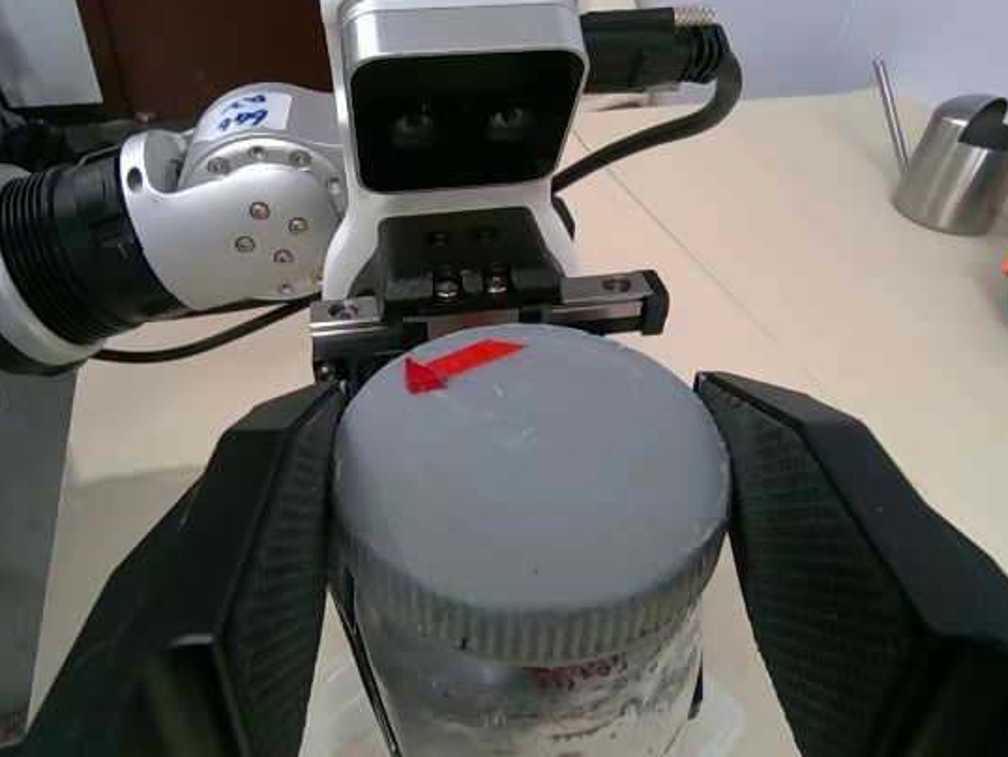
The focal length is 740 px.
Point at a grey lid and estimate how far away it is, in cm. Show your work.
Pixel: (534, 506)
Edges: (336, 494), (727, 494)
Size in pixels = 727 − 336 = 391 px
Actual size ≈ 4.5 cm
Distance = focal length × actual size / size in pixels = 740 × 4.5 / 391 = 8.5 cm
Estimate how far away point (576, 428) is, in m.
0.09
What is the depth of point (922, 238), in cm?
57.4
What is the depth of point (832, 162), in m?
0.67
